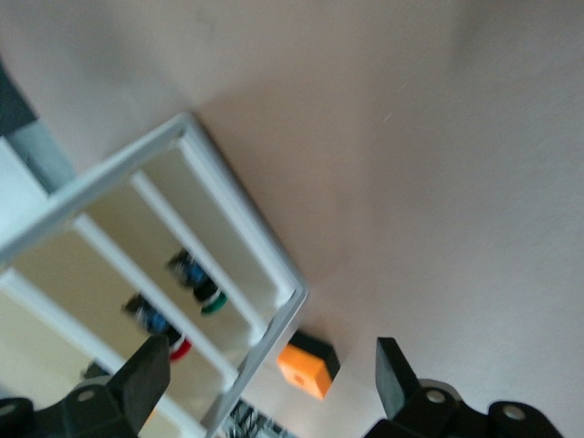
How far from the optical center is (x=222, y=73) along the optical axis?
1.054ft

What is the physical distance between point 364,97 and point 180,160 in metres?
0.227

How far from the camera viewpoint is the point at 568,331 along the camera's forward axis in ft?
0.952

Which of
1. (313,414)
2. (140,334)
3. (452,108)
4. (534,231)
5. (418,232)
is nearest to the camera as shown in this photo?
(452,108)

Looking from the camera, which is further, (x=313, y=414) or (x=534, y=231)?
(x=313, y=414)

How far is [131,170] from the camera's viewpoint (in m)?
0.341

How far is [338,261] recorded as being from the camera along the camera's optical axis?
0.413 metres

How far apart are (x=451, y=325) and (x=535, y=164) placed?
0.685ft

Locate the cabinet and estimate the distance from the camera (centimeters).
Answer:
(247,236), 44.4 centimeters

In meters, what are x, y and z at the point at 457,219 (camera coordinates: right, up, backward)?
(0.129, 0.003, -0.280)

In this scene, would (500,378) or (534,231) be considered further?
(500,378)

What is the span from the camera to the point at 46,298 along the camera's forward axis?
0.280 metres

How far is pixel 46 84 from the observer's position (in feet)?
1.777

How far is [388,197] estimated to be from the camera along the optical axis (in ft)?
1.006

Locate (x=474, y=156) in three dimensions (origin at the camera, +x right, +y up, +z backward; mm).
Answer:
(122, 45, -240)

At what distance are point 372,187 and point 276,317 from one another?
0.238 meters

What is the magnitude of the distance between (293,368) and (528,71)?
50.9 centimetres

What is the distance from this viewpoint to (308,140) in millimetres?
315
